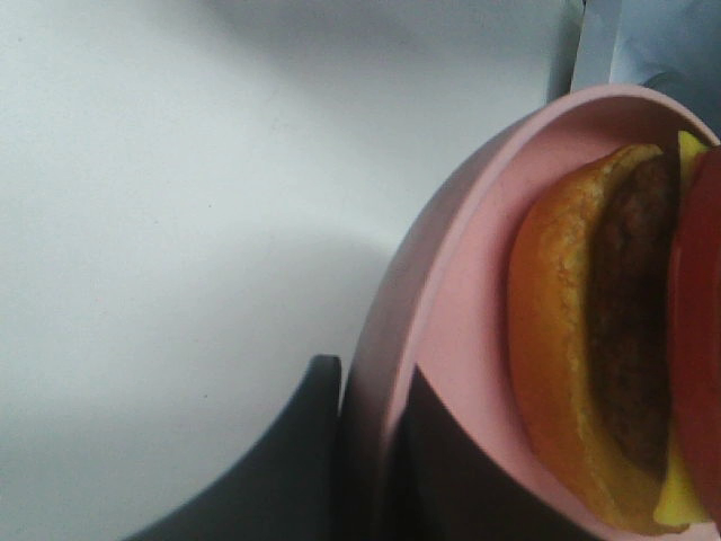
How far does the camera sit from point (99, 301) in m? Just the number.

0.213

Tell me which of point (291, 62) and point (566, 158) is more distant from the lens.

point (291, 62)

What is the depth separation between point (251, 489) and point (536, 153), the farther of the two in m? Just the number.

0.070

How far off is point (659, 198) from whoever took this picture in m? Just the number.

0.120

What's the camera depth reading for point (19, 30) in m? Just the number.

0.195

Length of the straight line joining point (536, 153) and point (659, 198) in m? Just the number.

0.030

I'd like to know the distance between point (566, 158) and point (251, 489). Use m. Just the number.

0.112

